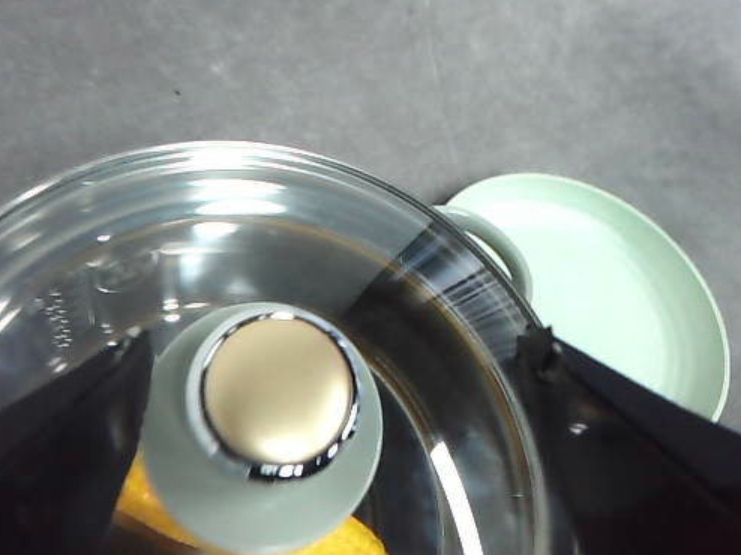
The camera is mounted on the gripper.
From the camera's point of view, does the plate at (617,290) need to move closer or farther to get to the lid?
closer
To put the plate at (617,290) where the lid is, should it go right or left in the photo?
left
